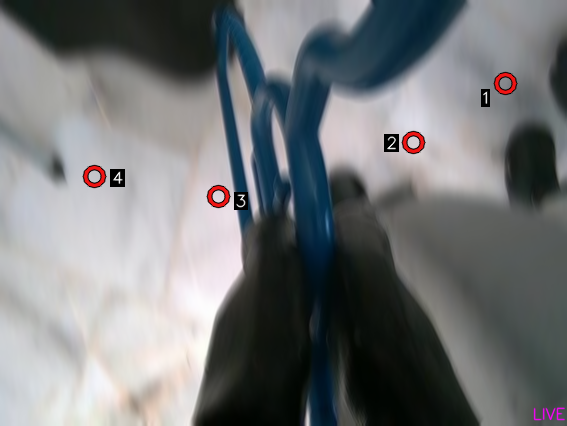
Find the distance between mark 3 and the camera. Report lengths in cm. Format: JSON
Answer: {"estimate_cm": 59.8}
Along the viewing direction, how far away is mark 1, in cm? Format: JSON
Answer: {"estimate_cm": 53.6}
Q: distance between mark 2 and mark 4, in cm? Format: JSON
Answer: {"estimate_cm": 54.4}
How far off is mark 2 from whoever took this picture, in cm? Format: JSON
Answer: {"estimate_cm": 55.8}
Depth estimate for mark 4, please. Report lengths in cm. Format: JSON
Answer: {"estimate_cm": 61.5}
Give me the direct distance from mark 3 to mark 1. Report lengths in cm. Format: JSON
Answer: {"estimate_cm": 48.6}
